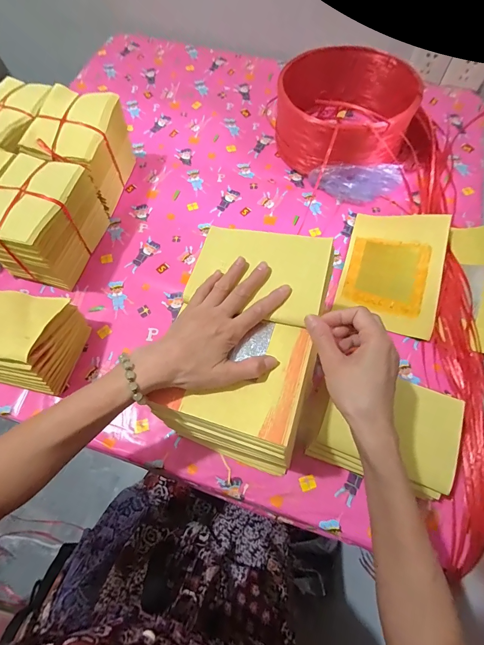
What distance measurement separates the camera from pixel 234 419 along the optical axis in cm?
32.4

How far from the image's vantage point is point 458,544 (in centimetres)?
40.4

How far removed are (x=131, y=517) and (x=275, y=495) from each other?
29.1 centimetres

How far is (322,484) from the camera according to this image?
1.440 ft

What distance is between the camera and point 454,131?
2.347ft

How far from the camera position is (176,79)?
0.808m

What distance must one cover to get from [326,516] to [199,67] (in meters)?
1.019

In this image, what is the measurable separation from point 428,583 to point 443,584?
1.3 cm

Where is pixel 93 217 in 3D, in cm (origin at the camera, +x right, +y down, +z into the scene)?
(-26.4, -18.7, 57.4)

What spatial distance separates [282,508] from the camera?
431mm

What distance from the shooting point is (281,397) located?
326mm

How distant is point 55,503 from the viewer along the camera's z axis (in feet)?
3.555

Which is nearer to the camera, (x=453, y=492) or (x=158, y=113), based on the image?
(x=453, y=492)

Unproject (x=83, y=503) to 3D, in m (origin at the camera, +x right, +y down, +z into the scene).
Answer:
(-0.529, 0.604, 1.077)

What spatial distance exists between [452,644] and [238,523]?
1.197ft

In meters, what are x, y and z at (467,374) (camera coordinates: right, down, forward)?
(0.334, 0.077, 0.479)

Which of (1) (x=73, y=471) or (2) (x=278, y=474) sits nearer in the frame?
(2) (x=278, y=474)

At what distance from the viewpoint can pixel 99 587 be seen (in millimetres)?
420

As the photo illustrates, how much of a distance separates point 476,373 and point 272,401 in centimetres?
34.9

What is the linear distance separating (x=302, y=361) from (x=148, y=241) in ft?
1.368

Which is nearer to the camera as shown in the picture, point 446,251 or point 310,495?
point 310,495

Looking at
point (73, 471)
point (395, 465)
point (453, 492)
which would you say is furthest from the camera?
point (73, 471)

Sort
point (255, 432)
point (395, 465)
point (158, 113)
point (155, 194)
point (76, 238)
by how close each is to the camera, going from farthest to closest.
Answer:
point (158, 113)
point (155, 194)
point (76, 238)
point (255, 432)
point (395, 465)
